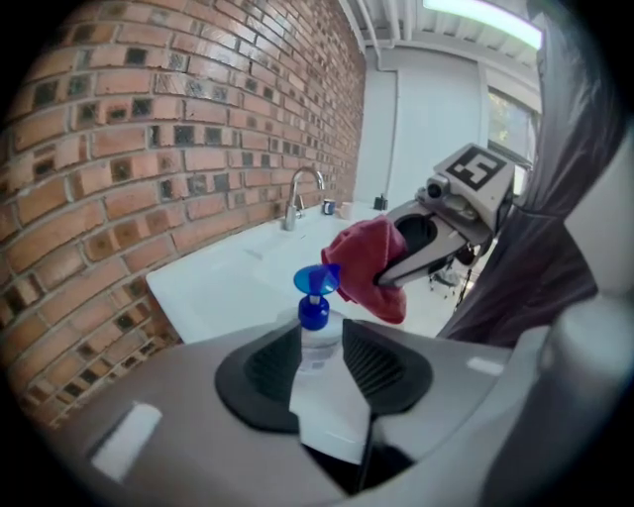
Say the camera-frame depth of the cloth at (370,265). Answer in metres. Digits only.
0.139

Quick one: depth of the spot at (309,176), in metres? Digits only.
0.759

